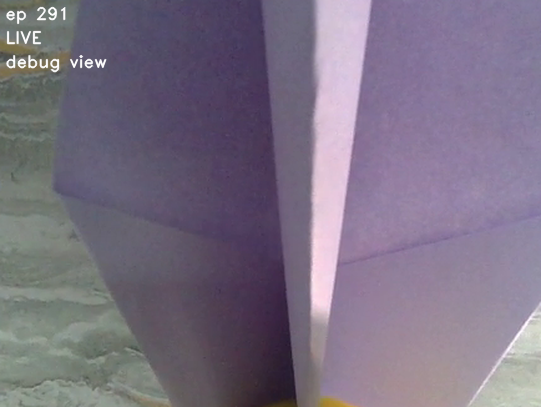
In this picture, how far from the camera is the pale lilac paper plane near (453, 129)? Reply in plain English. The camera is 8.7cm from the pale lilac paper plane near (453, 129).
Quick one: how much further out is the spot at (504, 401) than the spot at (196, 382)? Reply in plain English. Just about 3.1cm.
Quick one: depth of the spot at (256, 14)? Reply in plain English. Looks like 8.6cm.
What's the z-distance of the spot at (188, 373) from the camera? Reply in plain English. That's 8.9cm.
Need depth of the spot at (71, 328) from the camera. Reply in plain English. It's roughly 10.5cm from the lens.
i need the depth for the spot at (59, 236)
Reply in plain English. Estimated at 10.1cm.
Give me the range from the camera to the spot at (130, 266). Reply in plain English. It's roughly 8.7cm from the lens.
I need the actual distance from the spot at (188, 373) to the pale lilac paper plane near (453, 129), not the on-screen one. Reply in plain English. Roughly 6.6cm in a straight line.
